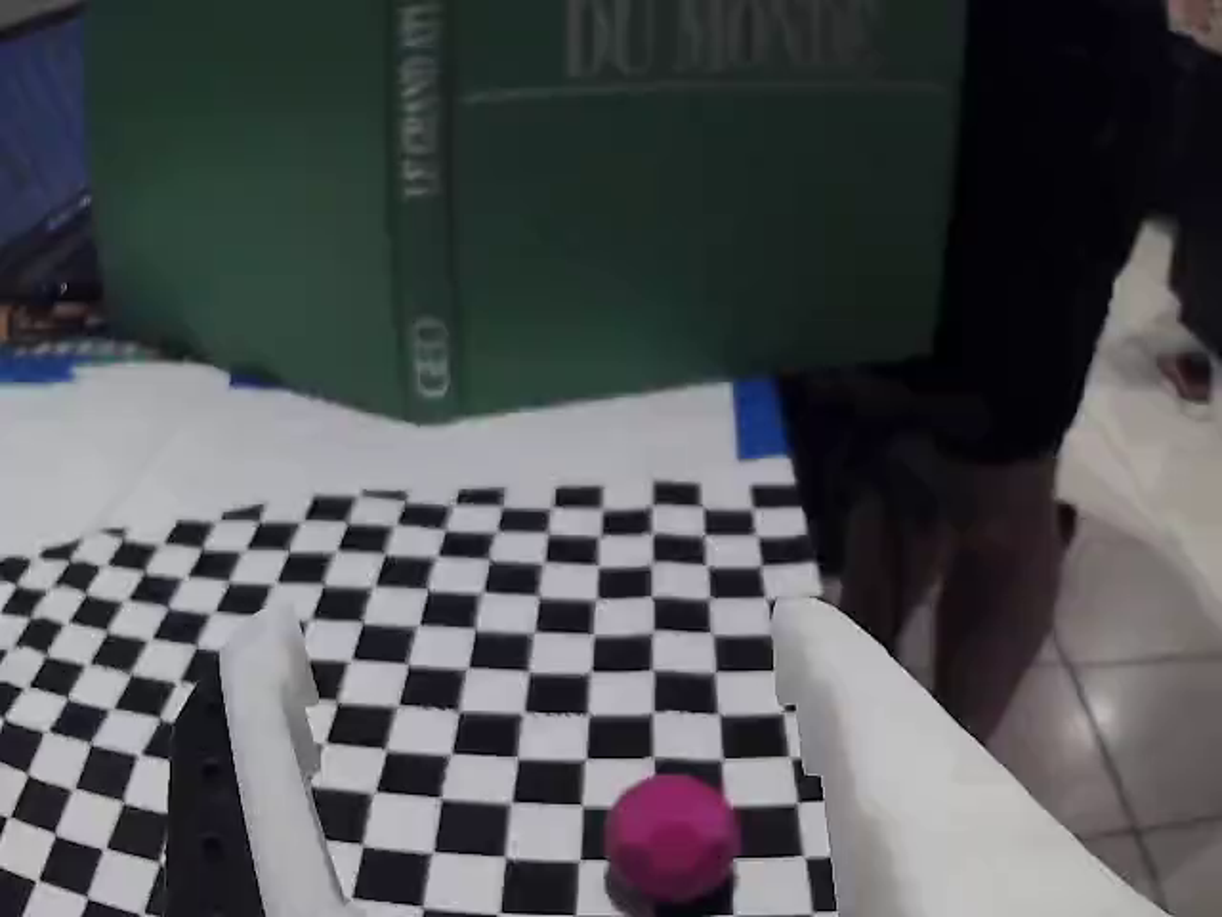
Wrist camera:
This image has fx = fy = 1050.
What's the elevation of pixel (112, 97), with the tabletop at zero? 15.3 centimeters
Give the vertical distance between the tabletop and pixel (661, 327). 3.4 centimeters
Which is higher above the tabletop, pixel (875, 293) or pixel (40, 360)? pixel (875, 293)
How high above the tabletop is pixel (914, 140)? 12.5 centimeters
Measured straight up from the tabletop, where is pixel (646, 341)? 2.8 centimeters
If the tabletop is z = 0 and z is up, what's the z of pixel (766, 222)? 8.3 centimeters
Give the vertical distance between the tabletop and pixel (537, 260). 7.4 centimeters
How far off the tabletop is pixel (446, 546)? 0.0 centimeters
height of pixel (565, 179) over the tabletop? 11.1 centimeters
